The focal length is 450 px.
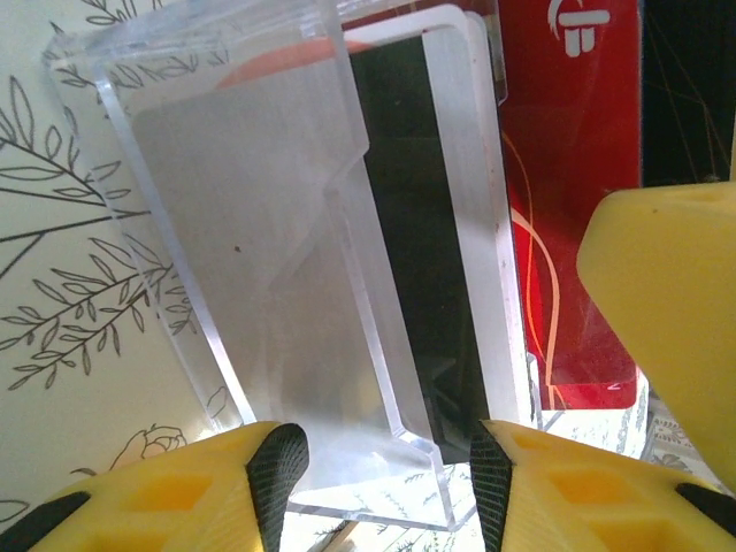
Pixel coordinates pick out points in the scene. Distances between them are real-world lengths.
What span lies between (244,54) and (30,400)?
0.214 feet

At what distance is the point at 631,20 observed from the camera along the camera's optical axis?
0.230ft

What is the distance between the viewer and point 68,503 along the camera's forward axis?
6.0 centimetres

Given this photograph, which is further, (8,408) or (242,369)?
(242,369)

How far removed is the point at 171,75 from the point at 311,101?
0.025m

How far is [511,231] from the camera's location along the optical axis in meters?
0.077

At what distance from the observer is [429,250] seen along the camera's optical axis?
7.7 centimetres

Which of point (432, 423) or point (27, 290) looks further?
point (432, 423)

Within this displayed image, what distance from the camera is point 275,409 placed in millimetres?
94

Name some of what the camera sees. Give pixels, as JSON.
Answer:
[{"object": "clear plastic case", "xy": [253, 253]}]

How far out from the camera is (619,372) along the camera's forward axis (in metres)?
0.100

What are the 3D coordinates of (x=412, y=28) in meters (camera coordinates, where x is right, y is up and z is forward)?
(0.006, 0.035, 0.063)

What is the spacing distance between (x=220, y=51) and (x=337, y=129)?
22mm

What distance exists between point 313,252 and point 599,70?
0.057 meters

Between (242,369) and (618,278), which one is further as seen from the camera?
(242,369)

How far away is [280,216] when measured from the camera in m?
0.077

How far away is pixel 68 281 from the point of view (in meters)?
0.075

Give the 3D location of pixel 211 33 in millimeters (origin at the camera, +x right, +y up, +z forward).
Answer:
(-26, 38, 70)
